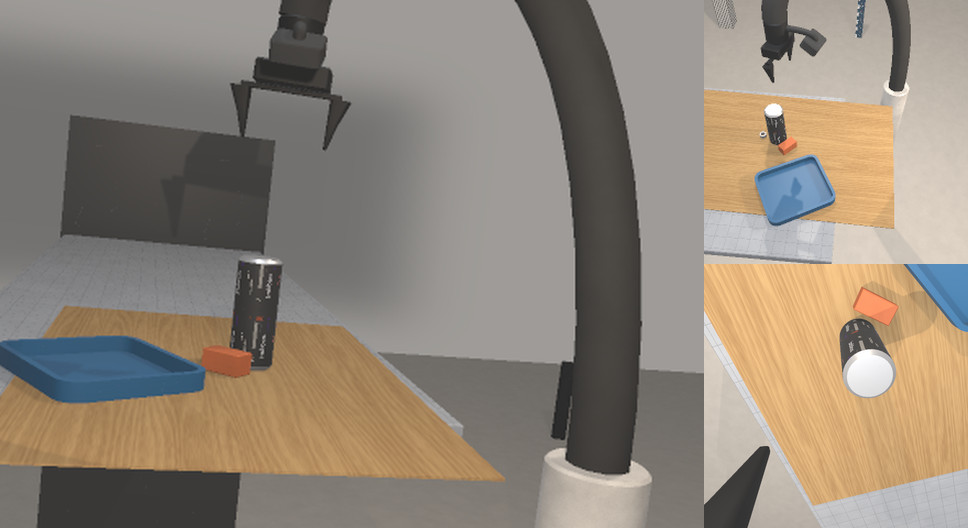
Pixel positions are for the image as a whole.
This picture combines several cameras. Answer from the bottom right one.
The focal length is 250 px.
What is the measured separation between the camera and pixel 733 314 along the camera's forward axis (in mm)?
344

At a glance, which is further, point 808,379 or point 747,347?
point 808,379

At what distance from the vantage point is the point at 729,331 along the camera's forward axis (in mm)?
355

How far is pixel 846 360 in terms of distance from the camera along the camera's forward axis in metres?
0.243

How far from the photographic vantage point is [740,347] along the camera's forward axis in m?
0.367

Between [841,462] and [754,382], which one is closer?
[754,382]

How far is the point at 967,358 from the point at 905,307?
0.131m

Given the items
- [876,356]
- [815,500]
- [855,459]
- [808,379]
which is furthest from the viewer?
[815,500]

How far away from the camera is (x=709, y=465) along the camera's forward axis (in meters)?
1.692

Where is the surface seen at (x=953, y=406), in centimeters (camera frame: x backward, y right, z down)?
(-42.1, 20.1, 1.7)

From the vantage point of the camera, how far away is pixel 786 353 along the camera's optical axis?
14.64 inches

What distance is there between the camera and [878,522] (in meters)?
0.579

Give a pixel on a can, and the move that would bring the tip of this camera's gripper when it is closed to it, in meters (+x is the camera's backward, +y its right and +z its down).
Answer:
(865,360), offset (-0.127, 0.011, -0.055)

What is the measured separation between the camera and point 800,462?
18.86 inches

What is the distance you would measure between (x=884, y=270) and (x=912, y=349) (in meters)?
0.117

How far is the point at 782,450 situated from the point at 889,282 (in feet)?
1.083

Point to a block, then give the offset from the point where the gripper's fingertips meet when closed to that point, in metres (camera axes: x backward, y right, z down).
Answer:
(875, 306), offset (-0.206, 0.033, -0.134)

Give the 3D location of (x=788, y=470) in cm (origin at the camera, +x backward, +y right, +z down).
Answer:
(-49.1, -9.2, 14.2)

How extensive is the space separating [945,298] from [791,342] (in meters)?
0.220
